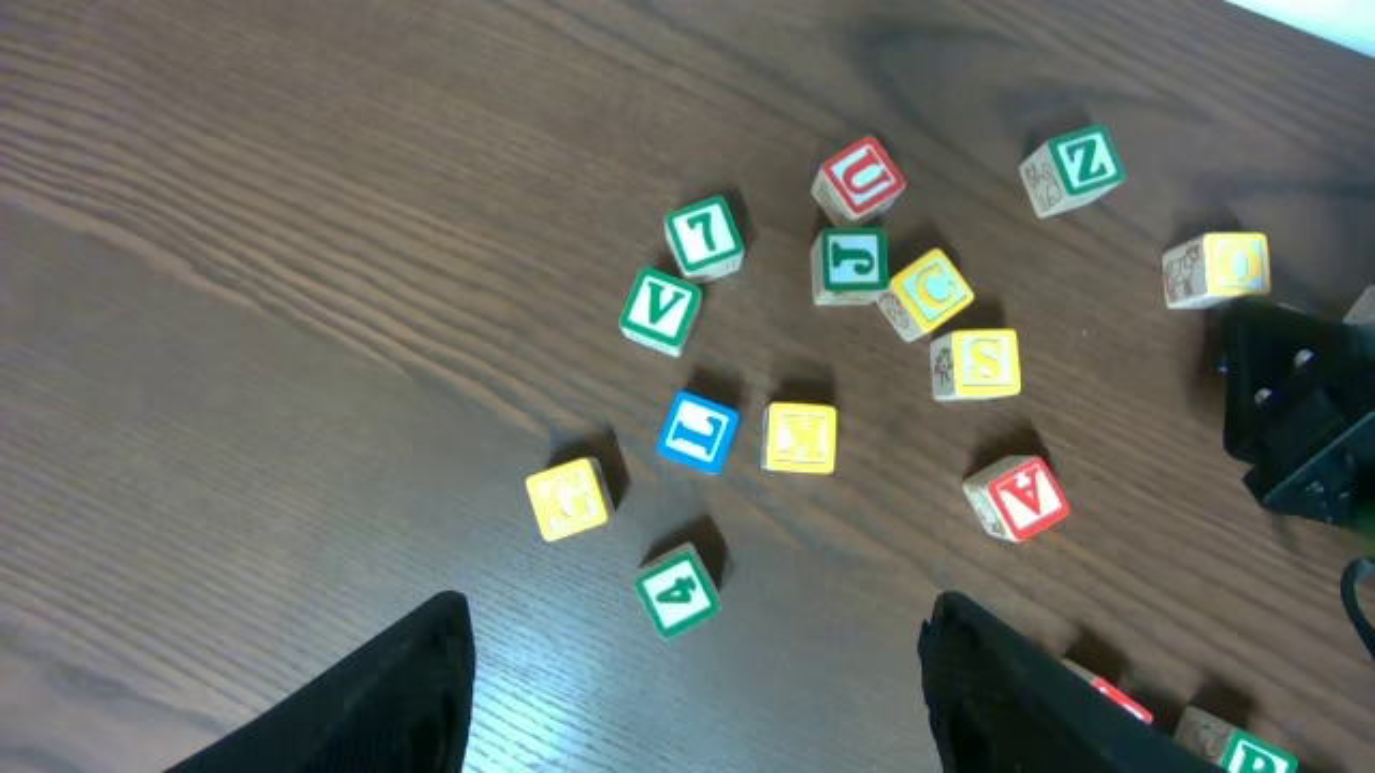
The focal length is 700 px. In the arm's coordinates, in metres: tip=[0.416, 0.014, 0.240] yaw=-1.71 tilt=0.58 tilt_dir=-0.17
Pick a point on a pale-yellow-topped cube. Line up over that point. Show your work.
Pale-yellow-topped cube: pixel (570, 497)
Going straight down, the gripper lands at: (678, 519)
Error right in the image: about -0.048 m
Error up in the image: about 0.011 m
Image right, in the arm's axes = (cos(yaw), sin(yaw)) = (cos(-1.71), sin(-1.71)) = (-0.139, -0.990)
Image up, in the arm's axes = (-sin(yaw), cos(yaw)) = (0.990, -0.139)
Move = error right * image right + error up * image up = -0.048 * (-0.139, -0.990) + 0.011 * (0.990, -0.139) = (0.018, 0.046) m
Target = tip + move = (0.416, 0.014) + (0.018, 0.046) = (0.434, 0.060) m
Distance to move = sqrt(0.018^2 + 0.046^2) = 0.049 m
Lined up already (within 0.02 m)? 0.049 >= 0.02, so no
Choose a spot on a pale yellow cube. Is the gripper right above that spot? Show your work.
Pale yellow cube: pixel (976, 363)
Going straight down, the gripper lands at: (678, 519)
Error right in the image: about 0.134 m
Error up in the image: about 0.073 m
Image right, in the arm's axes = (cos(yaw), sin(yaw)) = (cos(-1.71), sin(-1.71)) = (-0.139, -0.990)
Image up, in the arm's axes = (-sin(yaw), cos(yaw)) = (0.990, -0.139)
Move = error right * image right + error up * image up = 0.134 * (-0.139, -0.990) + 0.073 * (0.990, -0.139) = (0.054, -0.143) m
Target = tip + move = (0.416, 0.014) + (0.054, -0.143) = (0.470, -0.129) m
Distance to move = sqrt(0.054^2 + (-0.143)^2) = 0.153 m
Lined up (within 0.02 m)? 0.153 >= 0.02, so no
